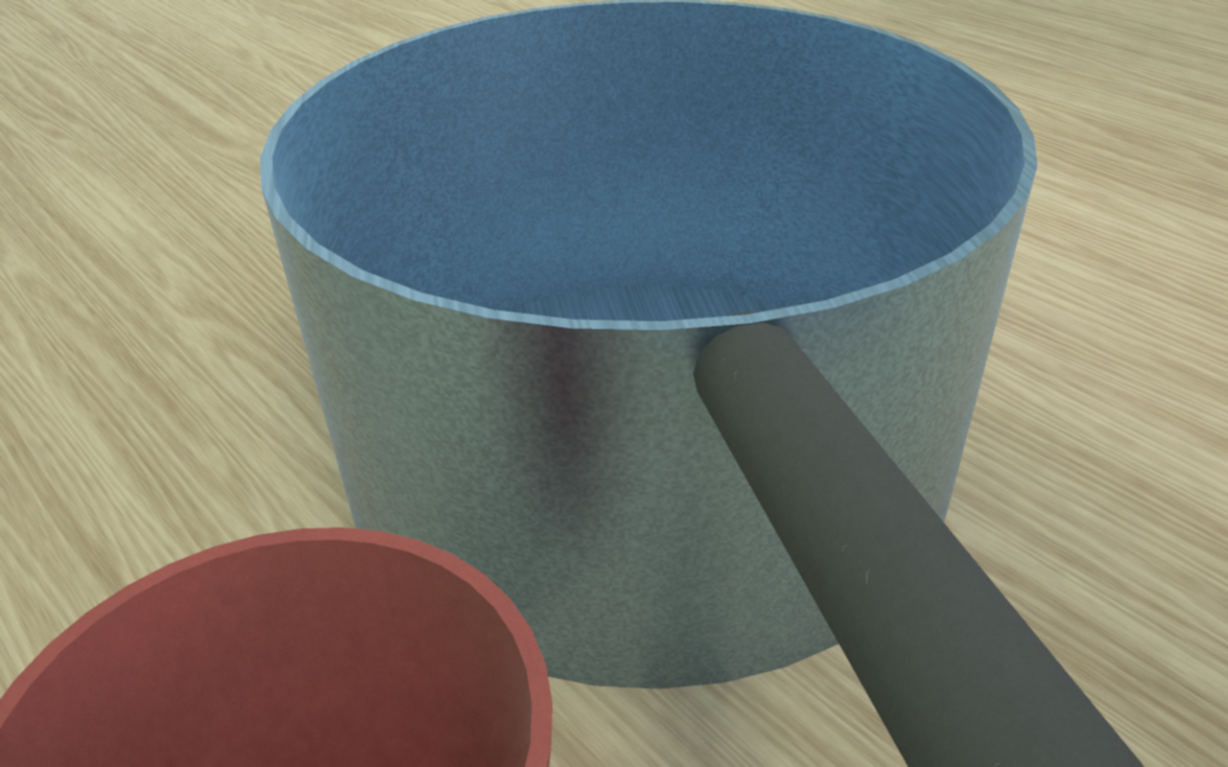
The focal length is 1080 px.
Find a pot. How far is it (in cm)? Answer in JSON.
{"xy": [612, 417], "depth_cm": 22.4}
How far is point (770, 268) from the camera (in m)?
0.410
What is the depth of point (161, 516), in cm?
33.7
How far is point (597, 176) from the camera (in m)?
0.402
